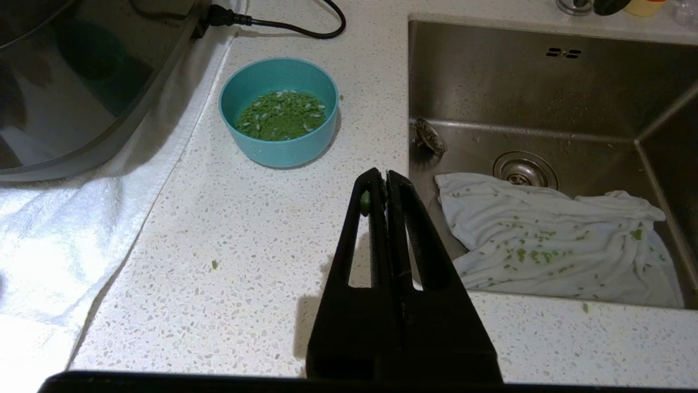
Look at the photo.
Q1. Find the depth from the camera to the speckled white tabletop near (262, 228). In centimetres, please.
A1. Roughly 30.0 centimetres.

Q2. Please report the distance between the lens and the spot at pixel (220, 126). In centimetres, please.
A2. Roughly 35.1 centimetres.

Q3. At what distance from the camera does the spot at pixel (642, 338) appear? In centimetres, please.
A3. Roughly 27.2 centimetres.

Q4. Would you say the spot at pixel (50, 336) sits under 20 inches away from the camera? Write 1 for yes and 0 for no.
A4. 1

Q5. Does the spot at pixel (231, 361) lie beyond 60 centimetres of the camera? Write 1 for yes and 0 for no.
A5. 0

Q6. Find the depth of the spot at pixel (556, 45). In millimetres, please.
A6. Roughly 478 millimetres.

